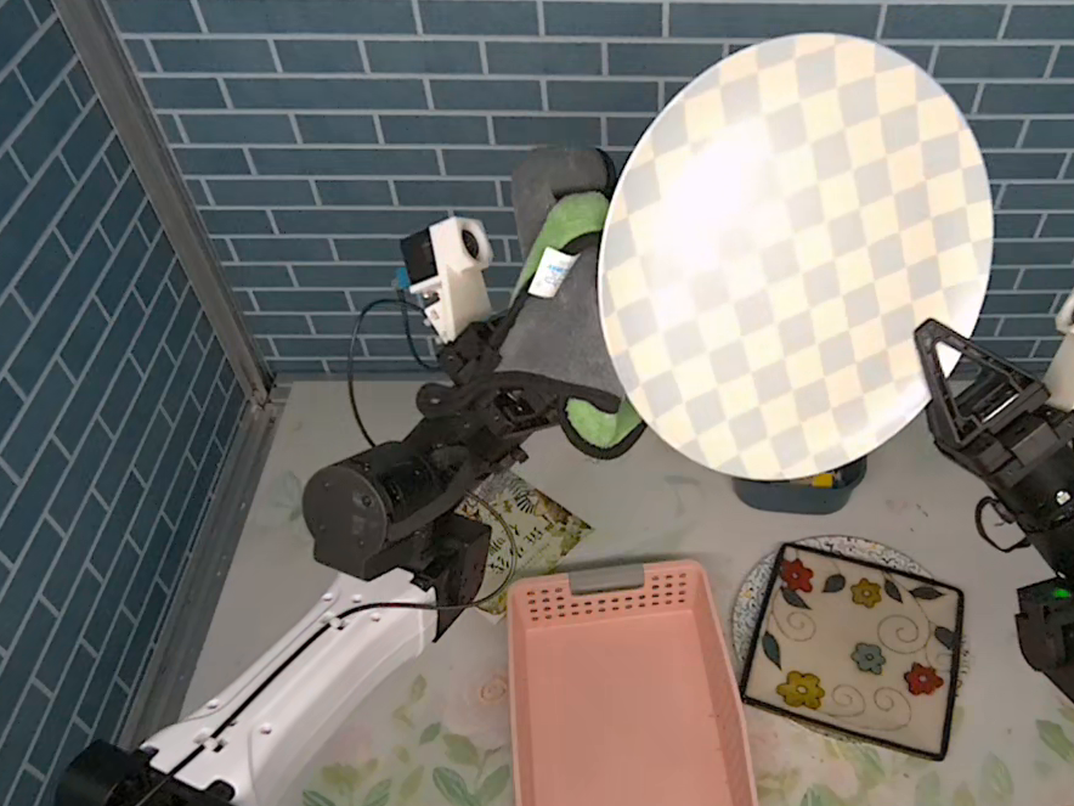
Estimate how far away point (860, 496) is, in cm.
110.4
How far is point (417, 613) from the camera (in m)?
0.560
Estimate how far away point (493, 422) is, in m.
0.508
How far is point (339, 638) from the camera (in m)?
0.519
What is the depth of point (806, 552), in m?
1.038
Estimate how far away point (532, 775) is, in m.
0.881
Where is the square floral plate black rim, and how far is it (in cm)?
(870, 652), 95.7 cm
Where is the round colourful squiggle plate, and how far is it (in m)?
(749, 603), 1.001 m
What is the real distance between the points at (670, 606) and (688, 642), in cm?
4.4
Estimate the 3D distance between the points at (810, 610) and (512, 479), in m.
0.401
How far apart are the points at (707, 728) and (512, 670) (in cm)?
21.2
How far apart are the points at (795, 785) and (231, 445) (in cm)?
85.4
